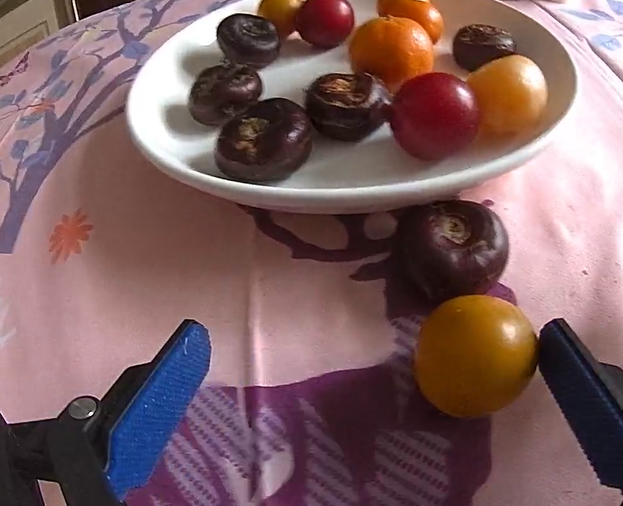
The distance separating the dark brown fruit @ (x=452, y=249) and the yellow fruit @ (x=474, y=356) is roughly 4.3 centimetres.
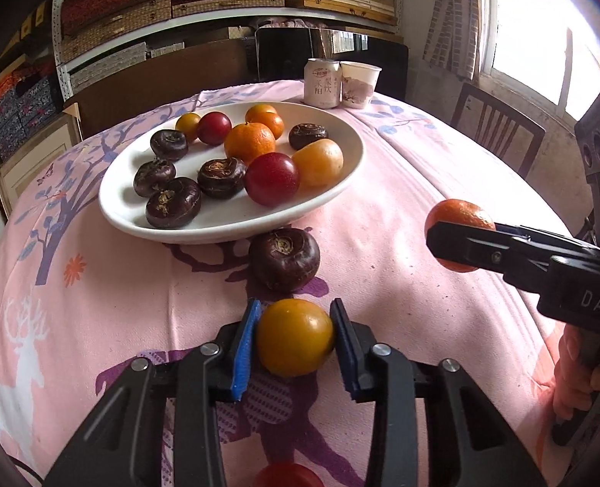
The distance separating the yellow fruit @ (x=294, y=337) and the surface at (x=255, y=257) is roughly 5.7 centimetres.
